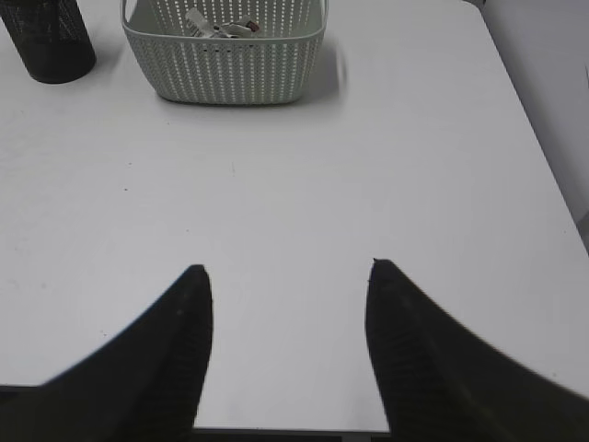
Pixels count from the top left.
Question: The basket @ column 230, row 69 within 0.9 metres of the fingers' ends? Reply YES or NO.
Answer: YES

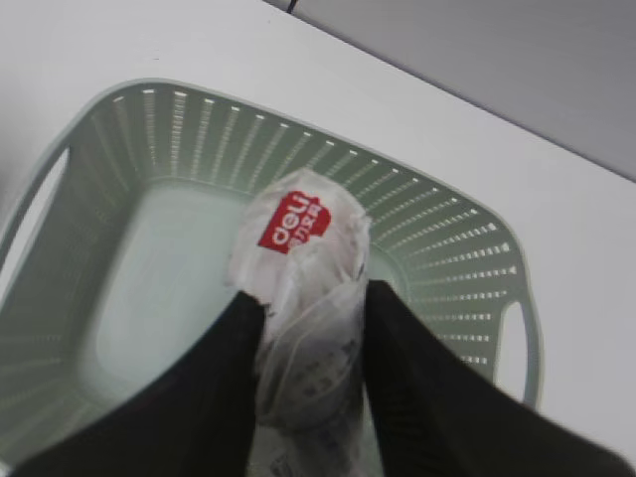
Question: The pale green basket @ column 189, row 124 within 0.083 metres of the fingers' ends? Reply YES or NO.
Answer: NO

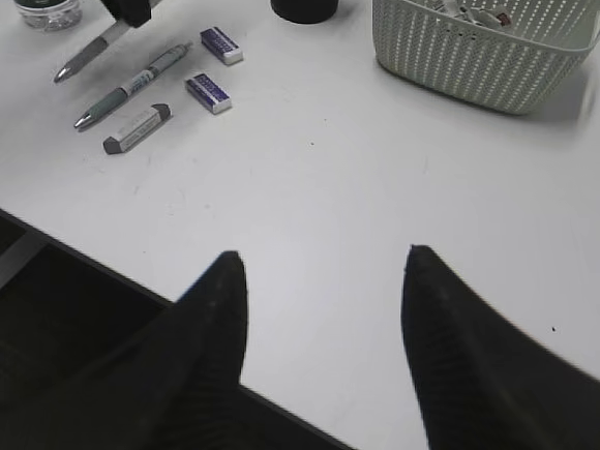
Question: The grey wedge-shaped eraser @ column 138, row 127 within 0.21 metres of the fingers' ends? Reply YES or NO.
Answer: NO

